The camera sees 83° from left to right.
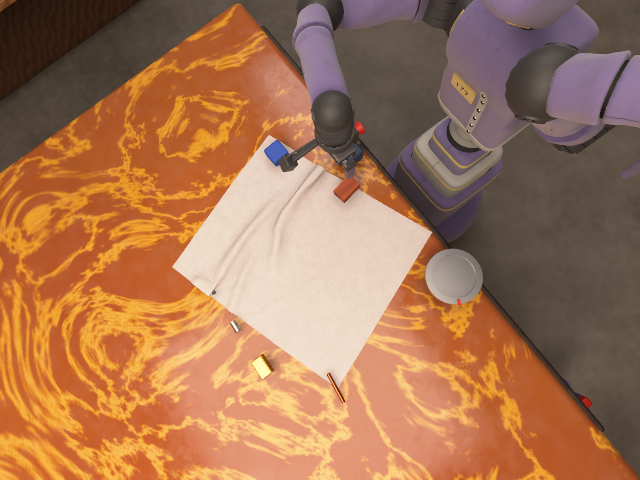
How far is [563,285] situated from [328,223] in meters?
1.215

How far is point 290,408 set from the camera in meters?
0.869

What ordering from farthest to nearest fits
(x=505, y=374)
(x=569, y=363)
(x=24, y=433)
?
(x=569, y=363) > (x=24, y=433) > (x=505, y=374)

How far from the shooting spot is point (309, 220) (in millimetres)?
947

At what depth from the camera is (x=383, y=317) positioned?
2.903 feet

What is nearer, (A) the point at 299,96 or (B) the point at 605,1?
(A) the point at 299,96

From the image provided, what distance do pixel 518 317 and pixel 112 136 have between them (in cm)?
166.5

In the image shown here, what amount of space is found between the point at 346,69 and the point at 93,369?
1669 mm

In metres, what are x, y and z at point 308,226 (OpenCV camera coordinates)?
(-0.030, -0.035, 0.944)

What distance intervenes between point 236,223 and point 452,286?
1.870 ft

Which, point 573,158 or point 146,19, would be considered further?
point 146,19

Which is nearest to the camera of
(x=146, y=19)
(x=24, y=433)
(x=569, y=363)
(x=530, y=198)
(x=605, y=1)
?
(x=24, y=433)

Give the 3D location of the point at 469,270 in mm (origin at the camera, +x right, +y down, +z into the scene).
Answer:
(353, 72, 848)

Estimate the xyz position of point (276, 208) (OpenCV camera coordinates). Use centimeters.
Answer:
(-11.6, -8.4, 96.0)

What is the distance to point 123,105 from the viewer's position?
1.068m

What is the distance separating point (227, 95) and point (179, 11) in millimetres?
1387

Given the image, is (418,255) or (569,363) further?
(569,363)

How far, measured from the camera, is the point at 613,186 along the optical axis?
160.0 cm

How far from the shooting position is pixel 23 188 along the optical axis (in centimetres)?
105.2

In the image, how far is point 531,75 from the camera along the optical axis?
393mm

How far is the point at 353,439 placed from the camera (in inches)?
33.18

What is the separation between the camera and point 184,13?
6.548 ft

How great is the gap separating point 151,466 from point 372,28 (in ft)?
6.679
